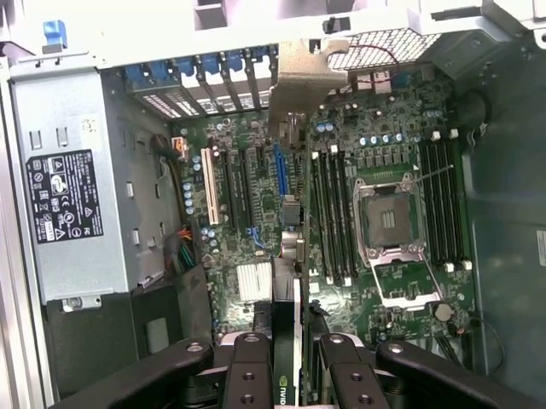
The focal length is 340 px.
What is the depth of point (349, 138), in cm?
38.2
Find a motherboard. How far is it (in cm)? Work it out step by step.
Pixel: (387, 243)
Opposite edges: (193, 238), (463, 198)
Size in pixels = sqrt((463 - 193)^2 + (238 - 198)^2) = 273 px
Actual size: about 31.0 cm
Distance from the camera = focal length * actual size / size in pixels = 340 * 31.0 / 273 = 38.6 cm
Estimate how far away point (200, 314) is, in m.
0.329
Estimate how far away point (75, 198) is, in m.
0.244
